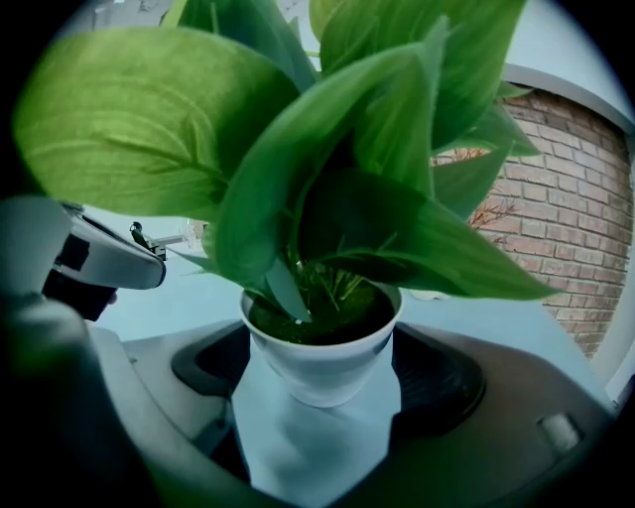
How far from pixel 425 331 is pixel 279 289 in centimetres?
9.8

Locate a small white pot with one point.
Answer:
(323, 357)

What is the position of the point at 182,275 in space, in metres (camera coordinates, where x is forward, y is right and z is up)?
(0.355, -0.409, -0.072)

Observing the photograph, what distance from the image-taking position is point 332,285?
0.097 meters

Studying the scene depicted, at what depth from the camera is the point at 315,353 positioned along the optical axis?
64 mm

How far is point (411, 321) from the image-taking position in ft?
0.558

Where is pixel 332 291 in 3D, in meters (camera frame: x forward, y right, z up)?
(0.098, 0.009, -0.027)

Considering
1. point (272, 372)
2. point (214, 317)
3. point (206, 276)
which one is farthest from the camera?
point (206, 276)

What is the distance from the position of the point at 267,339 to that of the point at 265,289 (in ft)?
0.093

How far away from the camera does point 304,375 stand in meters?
0.079

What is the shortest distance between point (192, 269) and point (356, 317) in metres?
0.529

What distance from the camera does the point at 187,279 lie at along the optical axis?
0.329 m

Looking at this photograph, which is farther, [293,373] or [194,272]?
[194,272]

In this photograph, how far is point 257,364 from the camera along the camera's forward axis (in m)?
0.123

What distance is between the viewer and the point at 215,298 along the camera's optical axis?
0.247 m

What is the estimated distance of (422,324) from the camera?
0.529 ft

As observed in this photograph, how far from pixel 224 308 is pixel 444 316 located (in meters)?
0.342

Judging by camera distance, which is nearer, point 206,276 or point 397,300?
point 397,300
